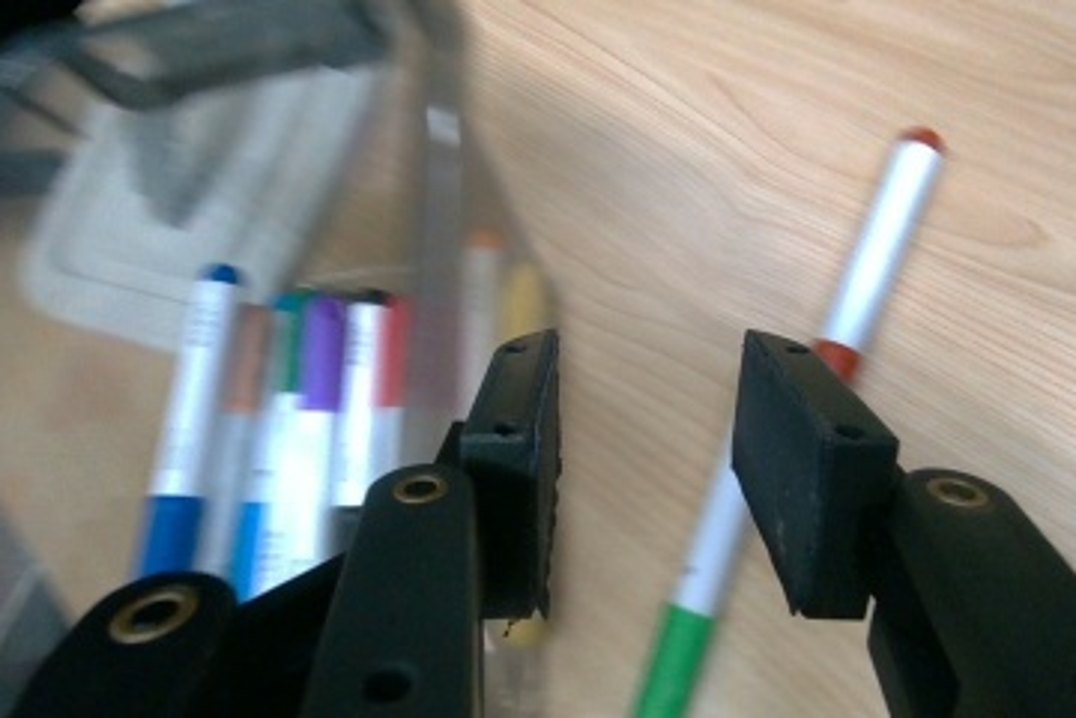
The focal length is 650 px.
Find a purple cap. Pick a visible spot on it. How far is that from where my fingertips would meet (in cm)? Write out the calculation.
Where the fingertips would meet: at (636, 396), depth: about 11.2 cm
Purple cap: at (324, 312), depth: about 25.8 cm
Forward = object depth - fingertip depth = 25.8 - 11.2 = 14.6 cm
Right of the fingertips: about -11.3 cm
Down from the fingertips: about -2.5 cm
Straight-line distance = sqrt(forward^2 + right^2 + down^2) = sqrt(14.6^2 + (-11.3)^2 + (-2.5)^2) = 18.6 cm
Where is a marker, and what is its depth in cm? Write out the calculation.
Position in the image: (174, 507)
Edges: (165, 418), (212, 426)
Size in pixels = sqrt((212 - 165)^2 + (426 - 418)^2) = 48 px
Physical size: about 1.7 cm
Distance from the camera = focal length * physical size / size in pixels = 650 * 1.7 / 48 = 23.0 cm
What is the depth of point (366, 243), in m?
0.297
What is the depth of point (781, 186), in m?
0.253
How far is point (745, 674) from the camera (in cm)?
20.7
